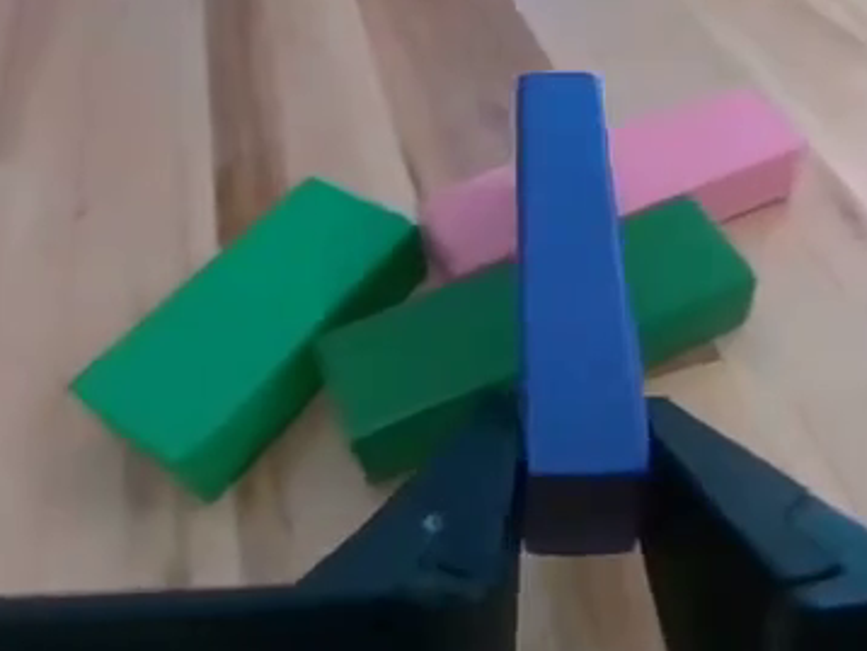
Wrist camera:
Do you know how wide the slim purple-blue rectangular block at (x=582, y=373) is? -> I'd say 0.014 metres.
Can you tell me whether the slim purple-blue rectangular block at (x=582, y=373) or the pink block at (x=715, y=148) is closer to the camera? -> That's the slim purple-blue rectangular block.
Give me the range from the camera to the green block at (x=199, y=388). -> I'd estimate 0.129 metres.
